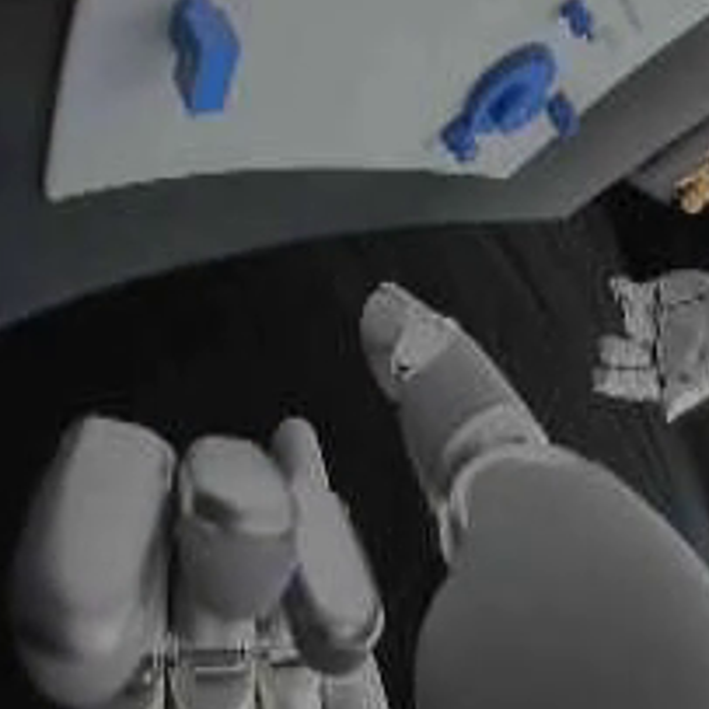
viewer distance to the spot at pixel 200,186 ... 23.1 cm
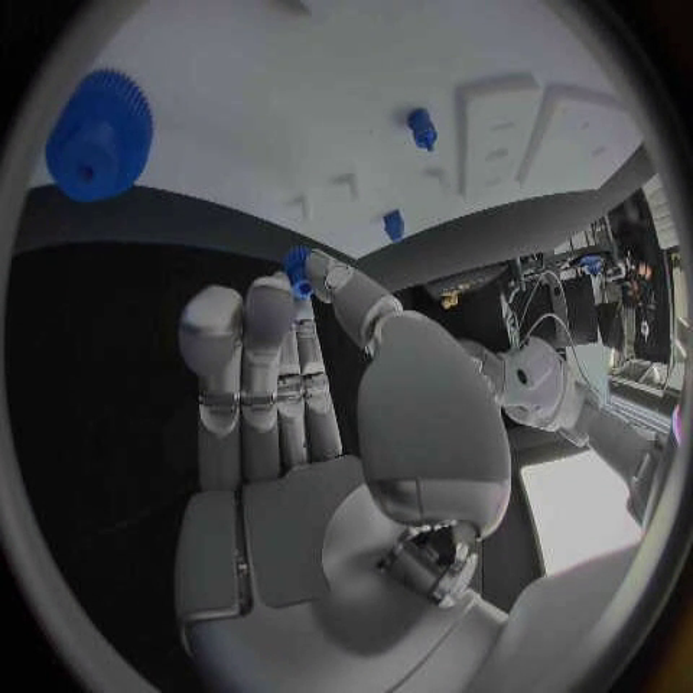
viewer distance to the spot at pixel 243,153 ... 8.4 cm
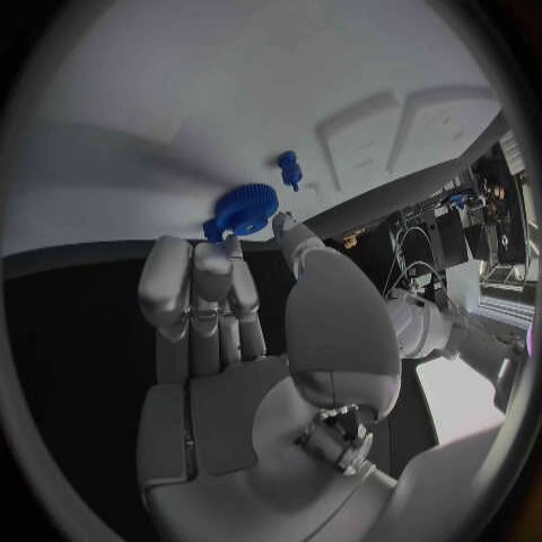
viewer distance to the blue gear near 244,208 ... 12.1 cm
